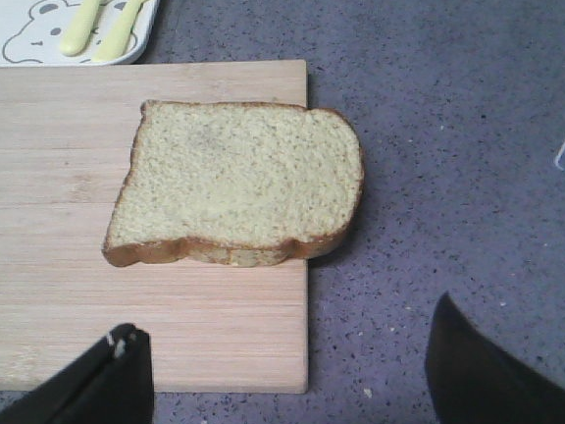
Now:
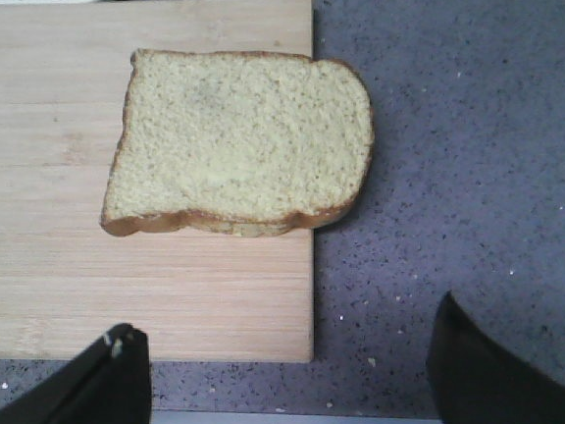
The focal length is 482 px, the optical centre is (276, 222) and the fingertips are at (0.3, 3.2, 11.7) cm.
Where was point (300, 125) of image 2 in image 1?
[295, 163]
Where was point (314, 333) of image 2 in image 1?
[308, 361]
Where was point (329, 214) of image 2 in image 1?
[322, 241]
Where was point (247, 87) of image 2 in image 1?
[246, 132]
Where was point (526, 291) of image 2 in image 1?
[518, 322]
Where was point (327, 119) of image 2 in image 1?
[320, 158]
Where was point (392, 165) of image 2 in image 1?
[383, 206]
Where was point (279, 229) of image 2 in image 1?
[274, 256]
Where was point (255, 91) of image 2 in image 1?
[254, 135]
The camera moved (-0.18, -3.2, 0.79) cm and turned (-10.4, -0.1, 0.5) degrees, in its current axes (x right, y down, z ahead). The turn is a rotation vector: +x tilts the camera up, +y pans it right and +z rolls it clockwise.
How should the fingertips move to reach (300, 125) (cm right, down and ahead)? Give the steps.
In image 1: (295, 163)
Lens distortion: small
Corrected for the turn = (295, 163) rotated by (10.4, 0.1, -0.5) degrees = (296, 71)
Shift in y = 71 − 125 = -54 px
Pixels from centre = 71 − 222 = -151 px
Depth = (focal length × move down − pixels from centre × move ahead) / shift = (482 × (-3.2) − (-151) × 0.79) / (-54) = (-1542.4 − (-119.29)) / (-54) = -1423.11 / (-54) = 26.4 cm
Right of the camera = (x − centre x) × depth / focal length = (300 − 276) × 26.4 / 482 = 1.3 cm
Down from the camera = (y − centre y) × depth / focal length = (125 − 222) × 26.4 / 482 = -5.3 cm
Offset = (right, down, depth) − fingertips = (1.3, -5.3, 26.4) − (0.3, 3.2, 11.7) = (1.0, -8.5, 14.7) cm
Would the fingertips close on that exact spot? no
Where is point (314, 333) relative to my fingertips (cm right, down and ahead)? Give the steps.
In image 1: (308, 361)
Lens distortion: small
Corrected for the turn = (308, 361) rotated by (10.4, 0.1, -0.5) degrees = (309, 270)
Shift in y = 270 − 333 = -63 px
Pixels from centre = 270 − 222 = 48 px
Depth = (focal length × move down − pixels from centre × move ahead) / shift = (482 × (-3.2) − 48 × 0.79) / (-63) = (-1542.4 − 37.92) / (-63) = -1580.32 / (-63) = 25.1 cm
Right of the camera = (x − centre x) × depth / focal length = (314 − 276) × 25.1 / 482 = 2.0 cm
Down from the camera = (y − centre y) × depth / focal length = (333 − 222) × 25.1 / 482 = 5.8 cm
Offset = (right, down, depth) − fingertips = (2.0, 5.8, 25.1) − (0.3, 3.2, 11.7) = (1.7, 2.6, 13.4) cm
Would the fingertips close on that exact spot? no
